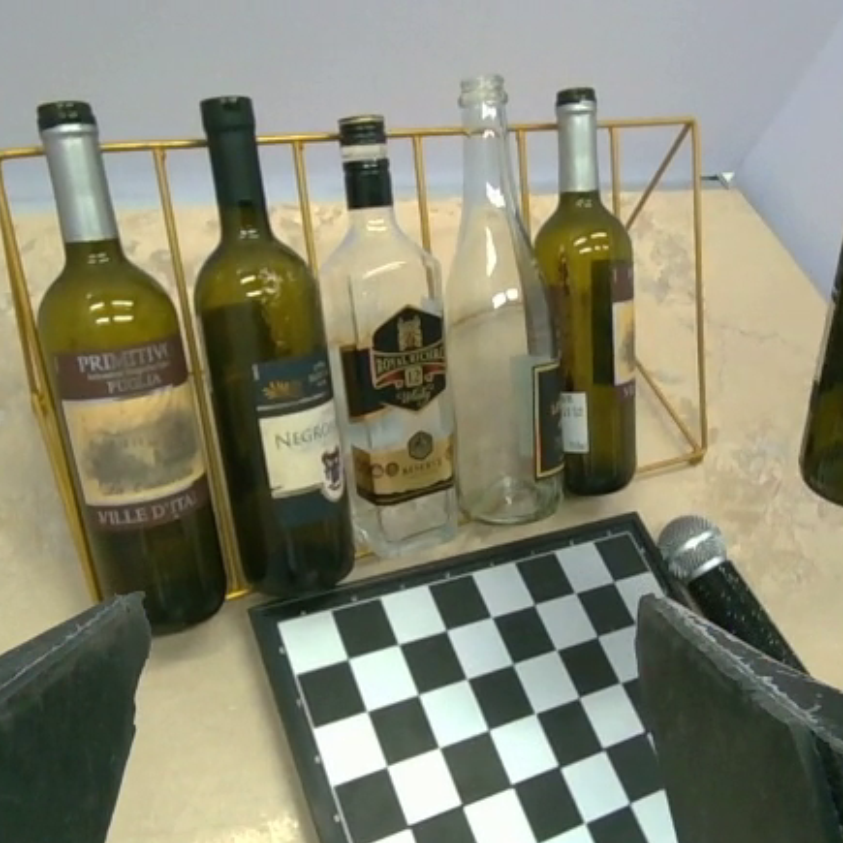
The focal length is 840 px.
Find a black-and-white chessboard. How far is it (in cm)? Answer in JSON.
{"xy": [454, 669], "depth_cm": 54.5}
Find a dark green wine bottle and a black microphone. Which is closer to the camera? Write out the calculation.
Dark green wine bottle: at (254, 285), depth: about 46.7 cm
Black microphone: at (727, 605), depth: about 62.0 cm
Compare the depths: 46.7 < 62.0
Closer to the camera: dark green wine bottle
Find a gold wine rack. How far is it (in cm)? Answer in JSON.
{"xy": [26, 324], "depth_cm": 46.3}
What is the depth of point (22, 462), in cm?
56.1
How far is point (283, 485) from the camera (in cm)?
49.2
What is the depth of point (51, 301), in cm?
43.0
